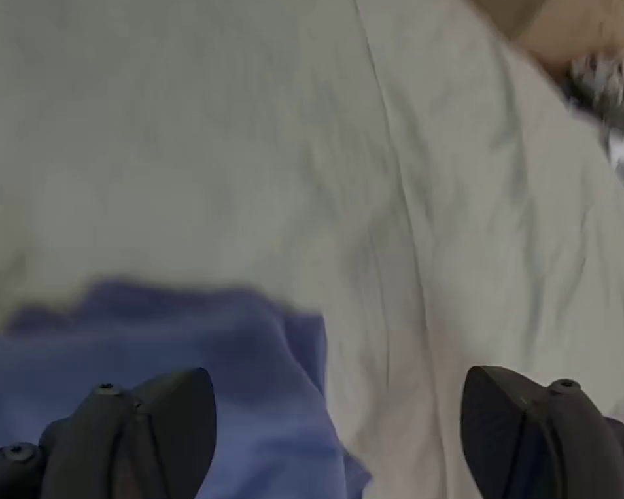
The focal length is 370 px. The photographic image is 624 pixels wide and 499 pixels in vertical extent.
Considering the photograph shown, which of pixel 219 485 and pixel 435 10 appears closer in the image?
pixel 219 485

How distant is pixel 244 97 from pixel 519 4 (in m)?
0.66

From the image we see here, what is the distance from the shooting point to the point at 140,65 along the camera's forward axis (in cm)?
25.9

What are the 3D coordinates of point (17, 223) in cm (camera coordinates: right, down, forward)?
(-18.1, -1.0, 18.2)

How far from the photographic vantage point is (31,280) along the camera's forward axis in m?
0.17

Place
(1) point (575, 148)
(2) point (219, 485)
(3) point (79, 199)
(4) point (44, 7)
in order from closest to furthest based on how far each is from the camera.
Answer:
(2) point (219, 485) < (3) point (79, 199) < (4) point (44, 7) < (1) point (575, 148)

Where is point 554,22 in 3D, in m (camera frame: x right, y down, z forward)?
(0.493, -0.453, 0.546)

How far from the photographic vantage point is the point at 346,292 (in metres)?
0.24

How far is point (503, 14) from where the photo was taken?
0.60 meters

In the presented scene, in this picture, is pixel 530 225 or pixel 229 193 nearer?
pixel 229 193

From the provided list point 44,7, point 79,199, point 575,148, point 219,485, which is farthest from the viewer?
point 575,148

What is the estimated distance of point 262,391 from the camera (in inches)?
7.35

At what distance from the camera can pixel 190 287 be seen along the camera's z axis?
0.21 m

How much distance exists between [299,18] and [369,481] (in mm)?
431

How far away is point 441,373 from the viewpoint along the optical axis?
0.24m

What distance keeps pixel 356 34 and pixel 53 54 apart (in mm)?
325

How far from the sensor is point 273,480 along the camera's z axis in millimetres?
176

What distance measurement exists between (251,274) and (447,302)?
147mm

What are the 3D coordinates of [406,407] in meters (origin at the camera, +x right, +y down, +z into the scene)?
(0.059, 0.104, 0.224)

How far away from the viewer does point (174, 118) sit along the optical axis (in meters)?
0.25

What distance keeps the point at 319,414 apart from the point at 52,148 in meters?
0.24

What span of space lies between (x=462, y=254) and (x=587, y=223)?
270 mm

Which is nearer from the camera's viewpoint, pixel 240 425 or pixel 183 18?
pixel 240 425
